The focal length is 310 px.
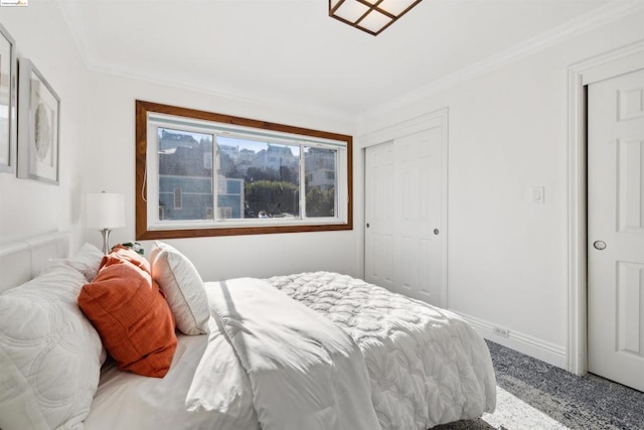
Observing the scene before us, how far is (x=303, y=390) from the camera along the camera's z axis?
1117 millimetres

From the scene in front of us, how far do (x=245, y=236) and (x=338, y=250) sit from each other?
1.33 m

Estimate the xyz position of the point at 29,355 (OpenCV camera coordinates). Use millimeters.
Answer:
(-729, 351, 768)

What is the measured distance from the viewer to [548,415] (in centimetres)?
173

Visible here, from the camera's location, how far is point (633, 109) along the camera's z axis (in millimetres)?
2006

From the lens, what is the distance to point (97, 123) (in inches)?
112

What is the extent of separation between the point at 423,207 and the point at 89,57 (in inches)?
139

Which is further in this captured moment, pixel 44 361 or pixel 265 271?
pixel 265 271

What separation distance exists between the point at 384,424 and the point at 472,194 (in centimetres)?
230

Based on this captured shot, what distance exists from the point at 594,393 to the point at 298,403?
2.06 m

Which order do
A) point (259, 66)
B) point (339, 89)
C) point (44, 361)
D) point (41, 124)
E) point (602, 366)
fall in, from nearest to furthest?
point (44, 361) → point (41, 124) → point (602, 366) → point (259, 66) → point (339, 89)

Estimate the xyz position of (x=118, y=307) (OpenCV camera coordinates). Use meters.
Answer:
(-0.70, 0.32, 1.06)

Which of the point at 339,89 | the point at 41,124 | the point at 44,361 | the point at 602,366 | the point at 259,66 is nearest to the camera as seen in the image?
the point at 44,361

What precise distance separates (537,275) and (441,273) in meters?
0.92

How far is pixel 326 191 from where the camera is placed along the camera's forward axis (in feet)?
14.3

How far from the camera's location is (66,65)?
2127 mm

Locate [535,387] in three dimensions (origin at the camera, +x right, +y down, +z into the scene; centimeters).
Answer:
(141, 113, 203)

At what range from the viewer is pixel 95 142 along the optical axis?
9.27 feet

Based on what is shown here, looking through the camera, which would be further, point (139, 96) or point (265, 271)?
point (265, 271)

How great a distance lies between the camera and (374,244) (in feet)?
13.8

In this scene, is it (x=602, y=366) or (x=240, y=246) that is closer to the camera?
(x=602, y=366)

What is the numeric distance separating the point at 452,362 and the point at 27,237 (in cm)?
204

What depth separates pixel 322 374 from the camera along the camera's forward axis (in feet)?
3.87
